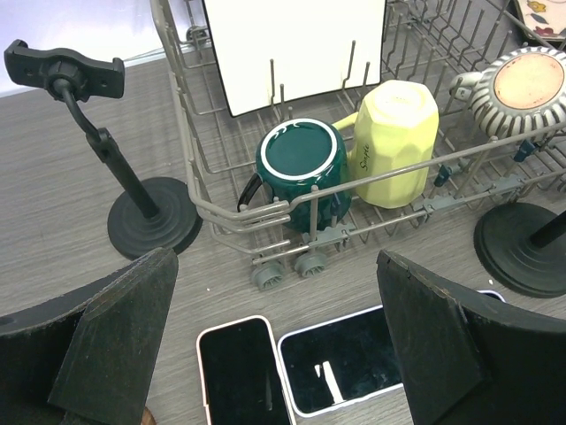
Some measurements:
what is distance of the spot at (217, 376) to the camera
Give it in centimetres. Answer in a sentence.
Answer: Relative to the camera, the spot at (217, 376) sits at a depth of 32.4 centimetres.
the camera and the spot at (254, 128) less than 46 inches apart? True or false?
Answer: True
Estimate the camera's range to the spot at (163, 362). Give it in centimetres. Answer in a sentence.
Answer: The distance from the camera to the spot at (163, 362) is 33.9 centimetres.
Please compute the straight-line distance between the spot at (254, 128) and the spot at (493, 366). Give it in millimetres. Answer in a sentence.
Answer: Measured in 3D, the distance from the spot at (254, 128) to the spot at (493, 366) is 447 millimetres.
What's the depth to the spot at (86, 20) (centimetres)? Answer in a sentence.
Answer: The camera sees the spot at (86, 20) at a depth of 52.5 centimetres.
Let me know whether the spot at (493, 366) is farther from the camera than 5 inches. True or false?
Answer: False
